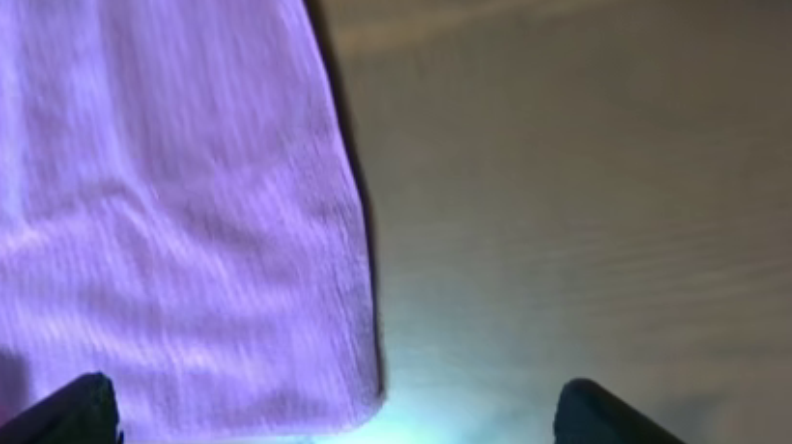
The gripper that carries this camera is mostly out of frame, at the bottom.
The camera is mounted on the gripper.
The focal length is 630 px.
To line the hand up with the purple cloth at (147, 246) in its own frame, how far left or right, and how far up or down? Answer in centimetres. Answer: 10.7 cm to the left, 10.5 cm down
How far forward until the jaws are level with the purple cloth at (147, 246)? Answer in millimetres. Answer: 241 mm
